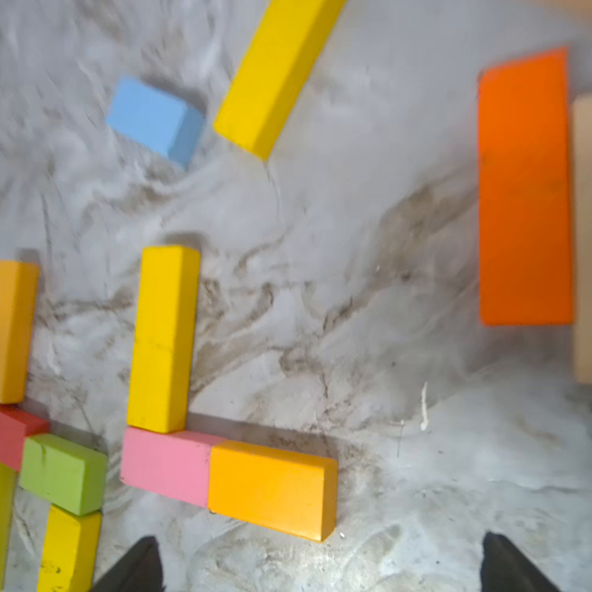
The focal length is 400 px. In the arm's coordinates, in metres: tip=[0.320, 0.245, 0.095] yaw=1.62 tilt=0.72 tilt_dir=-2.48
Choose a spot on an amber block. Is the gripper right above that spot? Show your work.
Amber block: at (273, 489)
Going straight down, the gripper lands at: (413, 481)
Offset right in the image ~ -0.057 m
Offset up in the image ~ -0.006 m
Image right, in the arm's axes = (cos(yaw), sin(yaw)) = (cos(1.62), sin(1.62)) = (-0.049, 0.999)
Image up, in the arm's axes = (-sin(yaw), cos(yaw)) = (-0.999, -0.049)
Move = offset right * image right + offset up * image up = -0.057 * (-0.049, 0.999) + (-0.006) * (-0.999, -0.049) = (0.009, -0.057) m
Goal = tip + move = (0.320, 0.245) + (0.009, -0.057) = (0.329, 0.188) m
Length of the move = sqrt(0.009**2 + (-0.057)**2) = 0.058 m
Lined up (within 0.02 m)? 0.058 >= 0.02, so no
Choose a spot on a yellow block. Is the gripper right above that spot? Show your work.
Yellow block: at (163, 338)
Going straight down, the gripper lands at: (413, 481)
Offset right in the image ~ -0.124 m
Offset up in the image ~ 0.056 m
Image right, in the arm's axes = (cos(yaw), sin(yaw)) = (cos(1.62), sin(1.62)) = (-0.049, 0.999)
Image up, in the arm's axes = (-sin(yaw), cos(yaw)) = (-0.999, -0.049)
Move = offset right * image right + offset up * image up = -0.124 * (-0.049, 0.999) + 0.056 * (-0.999, -0.049) = (-0.050, -0.127) m
Goal = tip + move = (0.320, 0.245) + (-0.050, -0.127) = (0.270, 0.118) m
Length of the move = sqrt((-0.050)**2 + (-0.127)**2) = 0.136 m
Lined up (within 0.02 m)? 0.136 >= 0.02, so no
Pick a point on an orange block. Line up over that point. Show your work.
Orange block: at (525, 188)
Going straight down, the gripper lands at: (413, 481)
Offset right in the image ~ 0.045 m
Offset up in the image ~ 0.101 m
Image right, in the arm's axes = (cos(yaw), sin(yaw)) = (cos(1.62), sin(1.62)) = (-0.049, 0.999)
Image up, in the arm's axes = (-sin(yaw), cos(yaw)) = (-0.999, -0.049)
Move = offset right * image right + offset up * image up = 0.045 * (-0.049, 0.999) + 0.101 * (-0.999, -0.049) = (-0.103, 0.040) m
Goal = tip + move = (0.320, 0.245) + (-0.103, 0.040) = (0.217, 0.285) m
Length of the move = sqrt((-0.103)**2 + 0.040**2) = 0.110 m
Lined up before moving (within 0.02 m)? 0.110 >= 0.02, so no
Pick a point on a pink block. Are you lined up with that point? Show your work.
Pink block: at (163, 468)
Going straight down, the gripper lands at: (413, 481)
Offset right in the image ~ -0.122 m
Offset up in the image ~ -0.005 m (measured in the arm's xy plane; from this camera angle, the point appears above the landing spot)
Image right, in the arm's axes = (cos(yaw), sin(yaw)) = (cos(1.62), sin(1.62)) = (-0.049, 0.999)
Image up, in the arm's axes = (-sin(yaw), cos(yaw)) = (-0.999, -0.049)
Move = offset right * image right + offset up * image up = -0.122 * (-0.049, 0.999) + (-0.005) * (-0.999, -0.049) = (0.011, -0.122) m
Goal = tip + move = (0.320, 0.245) + (0.011, -0.122) = (0.331, 0.123) m
Length of the move = sqrt(0.011**2 + (-0.122)**2) = 0.122 m
Lined up (within 0.02 m)? 0.122 >= 0.02, so no
